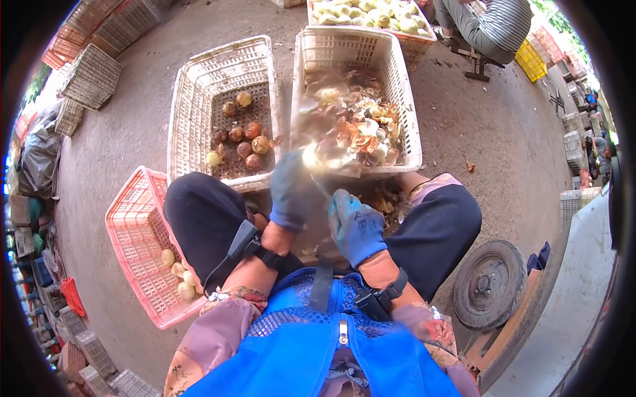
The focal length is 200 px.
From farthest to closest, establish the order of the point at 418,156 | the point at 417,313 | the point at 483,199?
the point at 483,199, the point at 418,156, the point at 417,313

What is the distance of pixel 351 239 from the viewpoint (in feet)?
1.061

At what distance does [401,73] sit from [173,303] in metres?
1.179

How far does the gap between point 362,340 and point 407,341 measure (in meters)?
0.077

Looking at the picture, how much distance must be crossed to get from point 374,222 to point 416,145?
293 millimetres

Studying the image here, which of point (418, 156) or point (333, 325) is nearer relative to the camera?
point (333, 325)

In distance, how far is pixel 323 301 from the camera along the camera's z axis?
0.986 ft

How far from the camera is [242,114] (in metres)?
0.750

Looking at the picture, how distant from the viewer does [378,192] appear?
72.6 centimetres

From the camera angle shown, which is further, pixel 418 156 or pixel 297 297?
pixel 418 156

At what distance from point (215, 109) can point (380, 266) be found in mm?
860

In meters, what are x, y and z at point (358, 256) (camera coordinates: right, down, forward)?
(0.072, 0.089, 0.323)

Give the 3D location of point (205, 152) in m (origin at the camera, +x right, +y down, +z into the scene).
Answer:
(-0.425, -0.195, 0.692)

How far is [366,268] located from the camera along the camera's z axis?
0.316 meters

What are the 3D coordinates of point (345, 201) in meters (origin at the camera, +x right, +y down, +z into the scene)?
(0.049, -0.002, 0.329)

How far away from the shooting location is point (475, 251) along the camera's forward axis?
0.666m

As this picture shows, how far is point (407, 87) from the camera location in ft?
1.568

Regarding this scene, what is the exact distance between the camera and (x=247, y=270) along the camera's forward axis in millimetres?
319

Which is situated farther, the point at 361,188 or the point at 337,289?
the point at 361,188

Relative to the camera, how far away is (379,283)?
308mm

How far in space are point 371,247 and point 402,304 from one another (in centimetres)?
11.6

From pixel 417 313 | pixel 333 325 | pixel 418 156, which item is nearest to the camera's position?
pixel 333 325

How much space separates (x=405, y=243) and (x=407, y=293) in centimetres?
13.2
